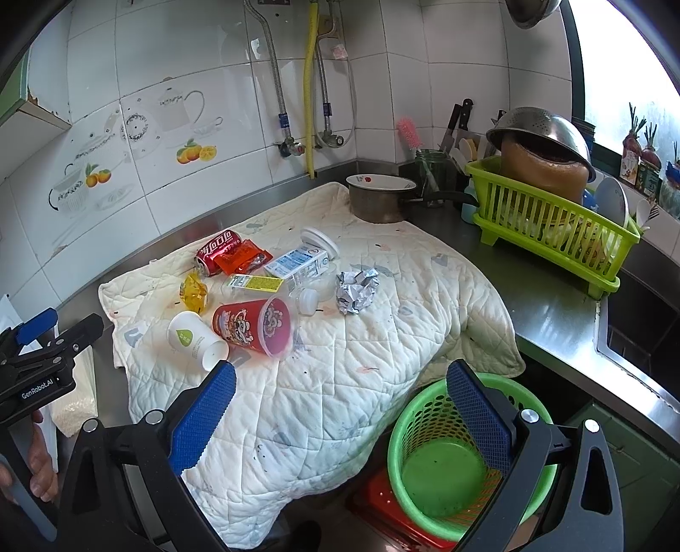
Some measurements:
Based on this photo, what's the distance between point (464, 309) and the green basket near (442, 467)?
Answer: ~371 millimetres
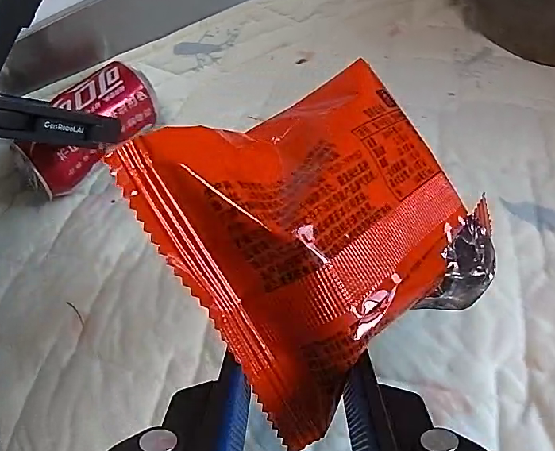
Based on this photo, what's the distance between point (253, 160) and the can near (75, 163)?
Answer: ~255 millimetres
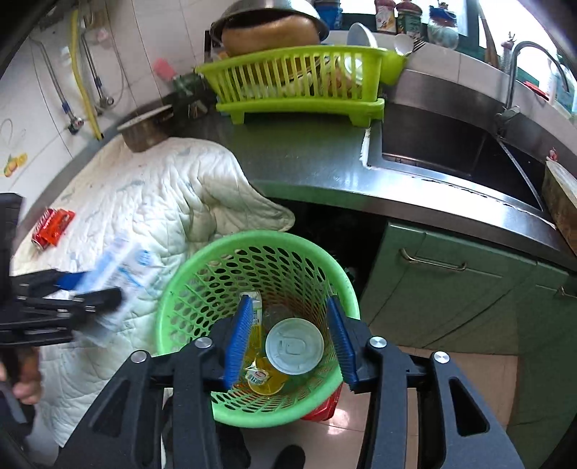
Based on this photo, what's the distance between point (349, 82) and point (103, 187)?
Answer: ~637 millimetres
